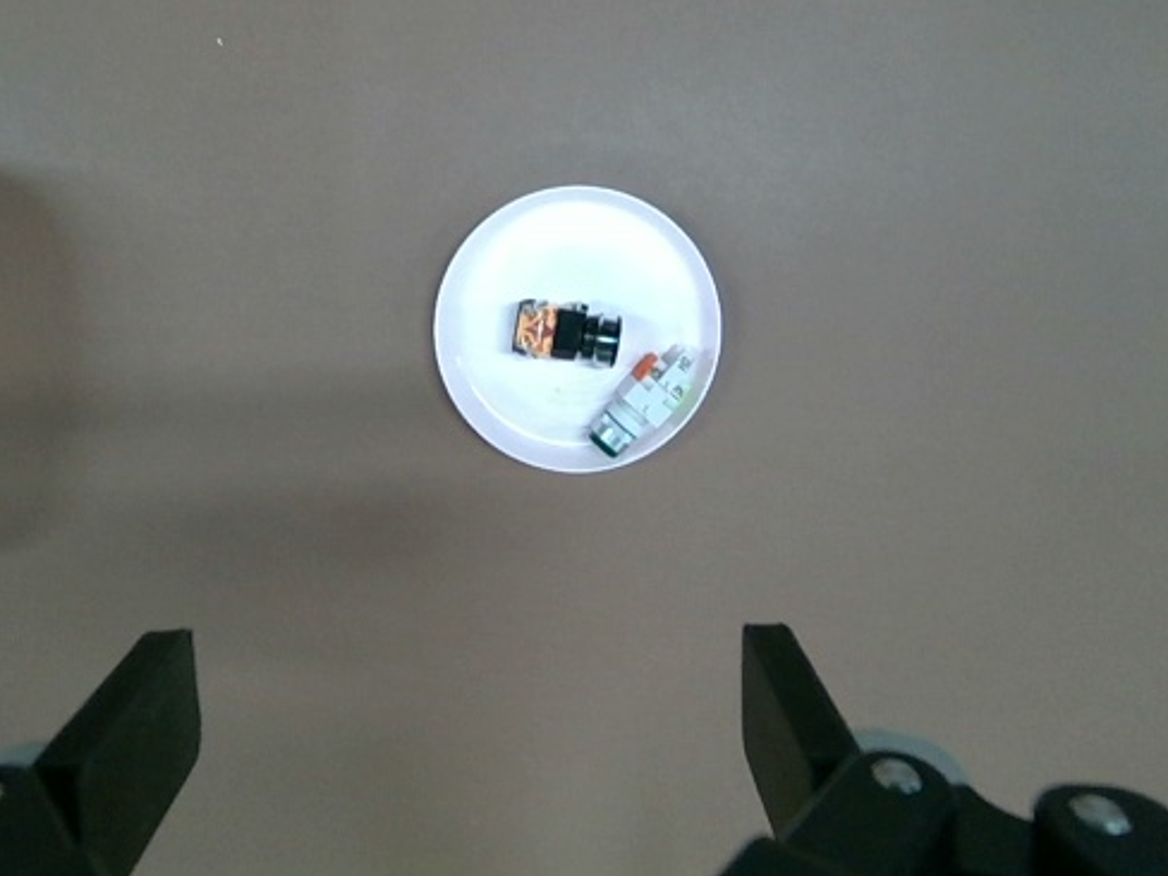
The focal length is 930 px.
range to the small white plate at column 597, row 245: 60.5 centimeters
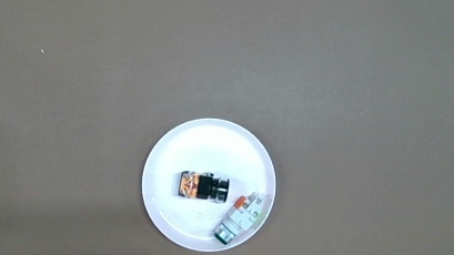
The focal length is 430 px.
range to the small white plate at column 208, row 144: 60.3 centimeters
